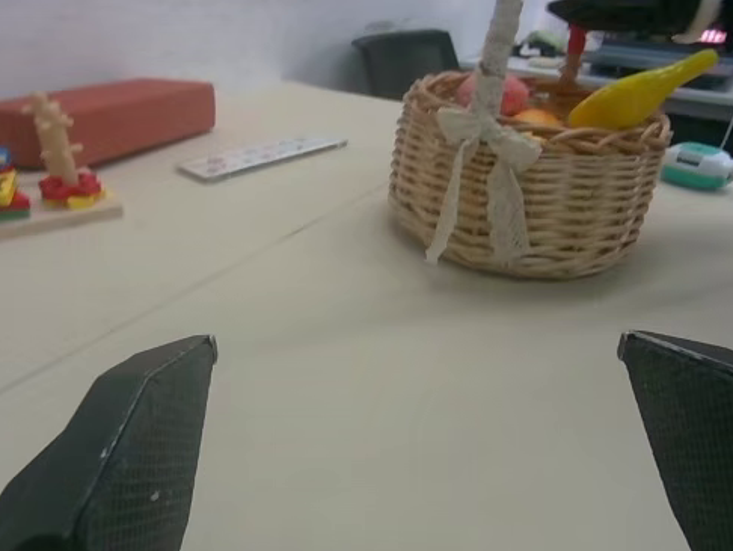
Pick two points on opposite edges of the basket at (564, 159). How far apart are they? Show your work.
Actual size ≈ 18.4 cm
Edge pixels: (438, 75), (645, 213)
Size in pixels = √((645 − 438)² + (213 − 75)²) = 249 px
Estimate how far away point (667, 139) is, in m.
0.381
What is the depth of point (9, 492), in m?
0.060
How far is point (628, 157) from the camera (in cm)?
36.2
